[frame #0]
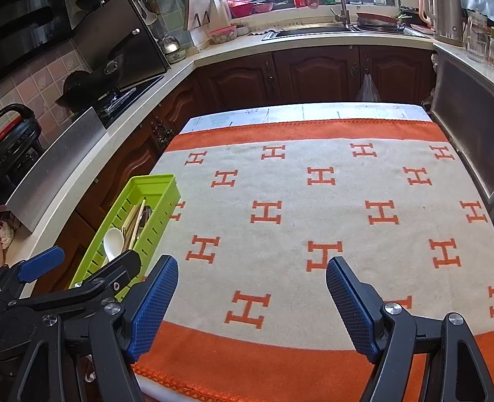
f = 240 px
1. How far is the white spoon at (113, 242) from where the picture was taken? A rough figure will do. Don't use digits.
Thirty-seven centimetres
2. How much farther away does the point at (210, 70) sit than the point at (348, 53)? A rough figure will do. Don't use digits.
Eighteen centimetres
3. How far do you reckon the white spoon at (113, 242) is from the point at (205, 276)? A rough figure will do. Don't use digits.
Nineteen centimetres
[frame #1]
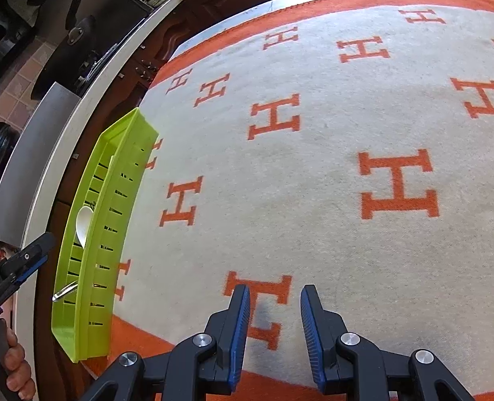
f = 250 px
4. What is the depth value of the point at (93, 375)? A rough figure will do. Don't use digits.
Twenty-one centimetres
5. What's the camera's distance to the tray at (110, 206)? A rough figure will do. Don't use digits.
Twenty-four centimetres
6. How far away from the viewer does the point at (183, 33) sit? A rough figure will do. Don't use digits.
Seventy-one centimetres
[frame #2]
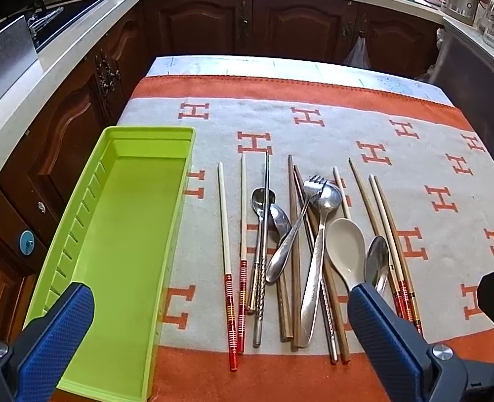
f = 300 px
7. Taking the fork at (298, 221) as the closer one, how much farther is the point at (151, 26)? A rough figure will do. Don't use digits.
Fifty-six centimetres
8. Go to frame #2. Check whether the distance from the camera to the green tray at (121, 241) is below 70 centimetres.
Yes
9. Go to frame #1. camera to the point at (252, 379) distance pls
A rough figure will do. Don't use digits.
Twelve centimetres
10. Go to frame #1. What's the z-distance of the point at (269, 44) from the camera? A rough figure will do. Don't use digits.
Twenty-seven centimetres
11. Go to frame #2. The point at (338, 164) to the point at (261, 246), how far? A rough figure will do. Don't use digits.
Seventeen centimetres
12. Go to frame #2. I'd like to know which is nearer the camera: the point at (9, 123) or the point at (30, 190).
The point at (9, 123)
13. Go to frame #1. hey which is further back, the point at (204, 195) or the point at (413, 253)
The point at (204, 195)
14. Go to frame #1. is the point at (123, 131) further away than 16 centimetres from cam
Yes
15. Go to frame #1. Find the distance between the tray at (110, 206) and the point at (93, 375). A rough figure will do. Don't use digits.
Twenty-one centimetres
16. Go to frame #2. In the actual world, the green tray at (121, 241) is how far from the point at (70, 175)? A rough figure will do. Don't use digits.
Thirty centimetres
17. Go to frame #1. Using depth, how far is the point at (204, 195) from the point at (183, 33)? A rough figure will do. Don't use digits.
Eighty centimetres
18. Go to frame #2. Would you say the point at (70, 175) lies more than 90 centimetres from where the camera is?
No
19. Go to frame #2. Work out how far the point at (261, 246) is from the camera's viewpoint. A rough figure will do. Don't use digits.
Thirty centimetres
